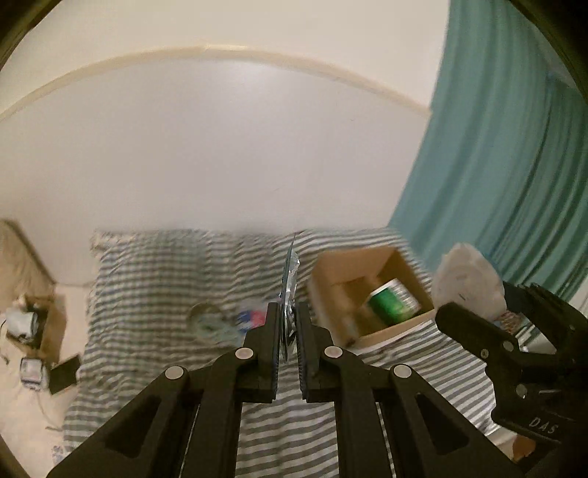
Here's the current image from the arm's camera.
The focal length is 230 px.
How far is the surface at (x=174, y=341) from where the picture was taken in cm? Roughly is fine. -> ~37 centimeters.
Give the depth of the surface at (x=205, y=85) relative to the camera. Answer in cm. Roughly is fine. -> ~32 centimeters.
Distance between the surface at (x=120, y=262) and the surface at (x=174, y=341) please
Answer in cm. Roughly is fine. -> ~21 centimeters.
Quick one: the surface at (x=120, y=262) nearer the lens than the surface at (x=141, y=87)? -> No.
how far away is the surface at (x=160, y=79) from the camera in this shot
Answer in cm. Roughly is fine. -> ~28 centimeters.
